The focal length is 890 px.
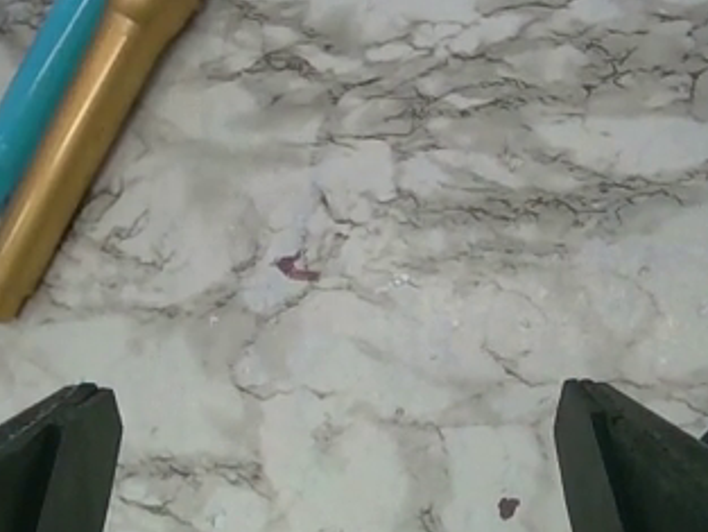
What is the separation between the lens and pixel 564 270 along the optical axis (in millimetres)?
350

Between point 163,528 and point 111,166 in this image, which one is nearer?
point 163,528

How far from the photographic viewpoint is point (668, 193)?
0.34m

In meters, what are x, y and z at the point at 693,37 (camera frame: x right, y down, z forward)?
(0.133, -0.089, 0.345)

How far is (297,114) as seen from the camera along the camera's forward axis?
17.11 inches

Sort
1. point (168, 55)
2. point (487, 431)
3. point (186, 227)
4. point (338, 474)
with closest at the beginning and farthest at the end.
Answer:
point (487, 431) < point (338, 474) < point (186, 227) < point (168, 55)

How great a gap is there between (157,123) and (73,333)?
121 millimetres

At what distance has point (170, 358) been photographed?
0.44 metres

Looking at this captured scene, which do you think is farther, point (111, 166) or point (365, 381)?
point (111, 166)

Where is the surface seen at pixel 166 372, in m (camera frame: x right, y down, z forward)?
(-0.093, 0.053, 0.439)

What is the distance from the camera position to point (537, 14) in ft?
1.25

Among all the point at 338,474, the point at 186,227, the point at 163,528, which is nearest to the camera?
the point at 338,474

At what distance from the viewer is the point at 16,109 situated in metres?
0.50

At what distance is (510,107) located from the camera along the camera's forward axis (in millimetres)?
378

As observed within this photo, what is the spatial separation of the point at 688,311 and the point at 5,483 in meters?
0.27

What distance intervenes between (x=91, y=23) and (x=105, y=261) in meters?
0.13

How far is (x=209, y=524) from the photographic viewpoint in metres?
0.41

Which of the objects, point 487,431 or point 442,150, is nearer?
point 487,431

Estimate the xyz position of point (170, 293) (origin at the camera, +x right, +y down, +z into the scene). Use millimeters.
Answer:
(-92, 14, 449)

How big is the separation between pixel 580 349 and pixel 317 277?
4.98 inches

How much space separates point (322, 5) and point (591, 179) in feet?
0.56

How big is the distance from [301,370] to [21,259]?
181mm

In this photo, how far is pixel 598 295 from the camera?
0.34 metres
